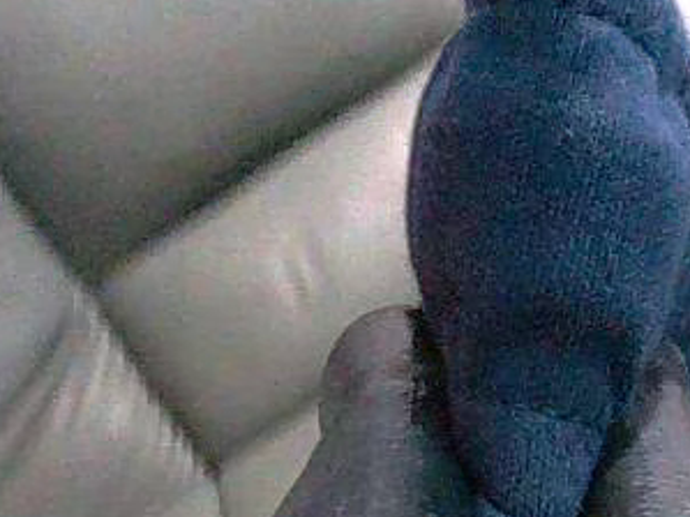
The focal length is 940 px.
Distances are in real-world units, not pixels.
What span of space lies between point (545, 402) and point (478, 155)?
19mm

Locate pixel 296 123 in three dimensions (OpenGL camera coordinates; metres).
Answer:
(-0.047, 0.133, -0.949)

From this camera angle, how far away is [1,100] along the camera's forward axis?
0.893 meters

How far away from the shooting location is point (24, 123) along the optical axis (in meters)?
0.896

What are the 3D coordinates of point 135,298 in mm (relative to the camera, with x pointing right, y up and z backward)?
(-204, -41, -935)

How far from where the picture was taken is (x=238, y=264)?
3.014ft

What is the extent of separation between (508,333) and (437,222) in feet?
0.035

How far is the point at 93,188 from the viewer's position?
0.912m

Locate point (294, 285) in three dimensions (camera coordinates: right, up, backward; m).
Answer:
(-0.047, -0.027, -0.904)

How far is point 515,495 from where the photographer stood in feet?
0.214

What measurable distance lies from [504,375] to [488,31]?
0.028 meters

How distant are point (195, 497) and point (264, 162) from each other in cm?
33.5

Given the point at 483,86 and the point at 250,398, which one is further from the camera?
the point at 250,398

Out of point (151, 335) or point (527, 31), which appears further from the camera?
point (151, 335)

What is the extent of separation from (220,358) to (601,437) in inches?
33.68

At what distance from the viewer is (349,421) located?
7.3cm

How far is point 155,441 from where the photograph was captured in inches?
35.90

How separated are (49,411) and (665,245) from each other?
892mm

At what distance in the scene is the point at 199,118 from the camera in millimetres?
910

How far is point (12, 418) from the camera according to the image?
0.888m

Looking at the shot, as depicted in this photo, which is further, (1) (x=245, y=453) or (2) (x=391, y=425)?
(1) (x=245, y=453)
